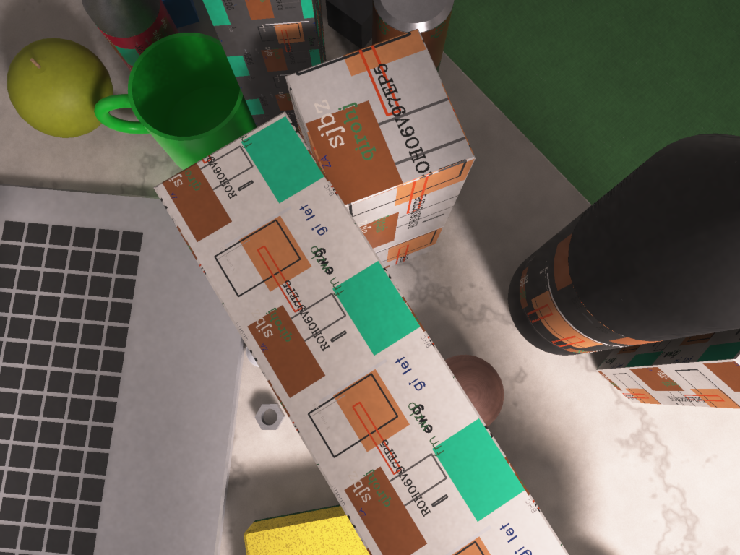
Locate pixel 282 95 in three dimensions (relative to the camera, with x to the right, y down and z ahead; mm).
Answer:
(-57, -120, 413)

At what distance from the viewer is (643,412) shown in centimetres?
49.0

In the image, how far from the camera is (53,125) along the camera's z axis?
480mm

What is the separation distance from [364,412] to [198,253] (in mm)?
78

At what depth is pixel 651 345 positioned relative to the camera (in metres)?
0.427

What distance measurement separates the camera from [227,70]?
49.5cm

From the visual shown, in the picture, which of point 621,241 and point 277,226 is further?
point 621,241

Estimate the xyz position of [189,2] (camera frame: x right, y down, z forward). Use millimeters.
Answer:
(-149, -227, 518)

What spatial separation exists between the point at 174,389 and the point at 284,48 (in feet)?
0.879

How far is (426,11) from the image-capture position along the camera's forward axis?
0.401m

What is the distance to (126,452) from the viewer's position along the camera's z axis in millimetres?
472

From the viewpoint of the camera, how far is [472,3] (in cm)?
122.7

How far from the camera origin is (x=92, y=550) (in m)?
0.459

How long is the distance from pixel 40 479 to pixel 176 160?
262 millimetres

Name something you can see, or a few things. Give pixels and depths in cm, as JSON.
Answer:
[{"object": "mug", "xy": [182, 98], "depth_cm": 53.0}]

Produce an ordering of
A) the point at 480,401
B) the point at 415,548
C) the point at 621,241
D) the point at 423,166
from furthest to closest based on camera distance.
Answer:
the point at 480,401
the point at 423,166
the point at 621,241
the point at 415,548

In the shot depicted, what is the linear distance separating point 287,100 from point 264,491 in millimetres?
289

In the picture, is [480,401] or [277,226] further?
[480,401]
